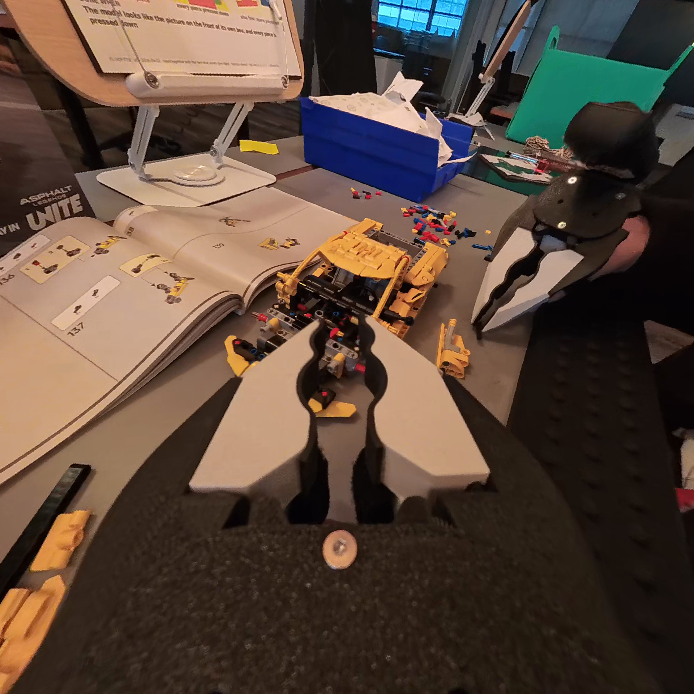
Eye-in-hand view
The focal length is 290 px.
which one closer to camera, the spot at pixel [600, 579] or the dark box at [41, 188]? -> spot at pixel [600, 579]
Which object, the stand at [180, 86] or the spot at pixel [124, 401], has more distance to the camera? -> stand at [180, 86]
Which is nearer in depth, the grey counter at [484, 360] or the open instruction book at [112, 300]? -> open instruction book
